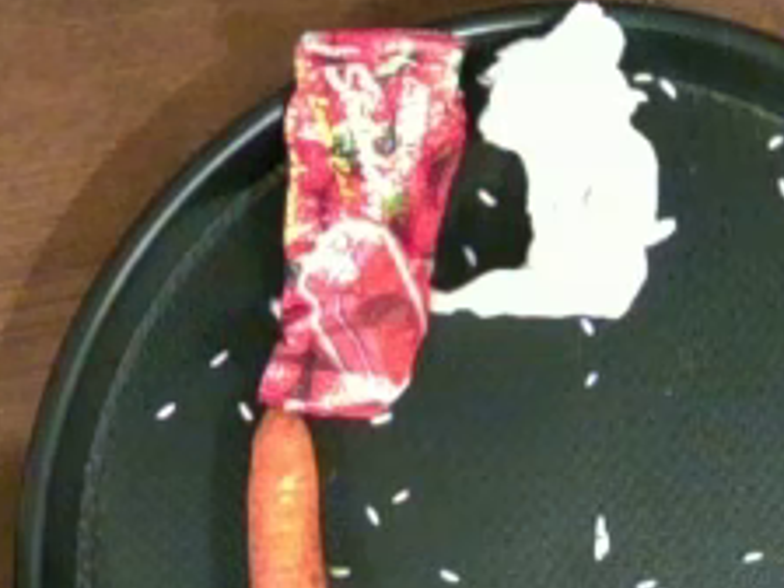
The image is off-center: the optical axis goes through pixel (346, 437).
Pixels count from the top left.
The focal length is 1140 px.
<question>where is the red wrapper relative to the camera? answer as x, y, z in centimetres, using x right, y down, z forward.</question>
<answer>(1.0, -9.8, 35.0)</answer>
